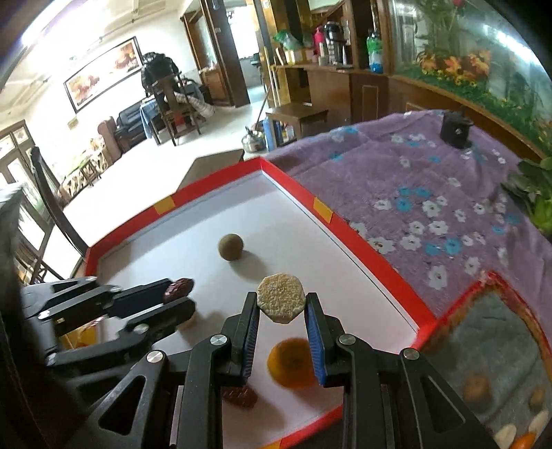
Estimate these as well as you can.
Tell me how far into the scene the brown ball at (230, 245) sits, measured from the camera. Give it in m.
I'd estimate 0.174m.
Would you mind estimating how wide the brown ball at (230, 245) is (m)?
About 0.022m.
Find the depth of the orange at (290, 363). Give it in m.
Maybe 0.105m.
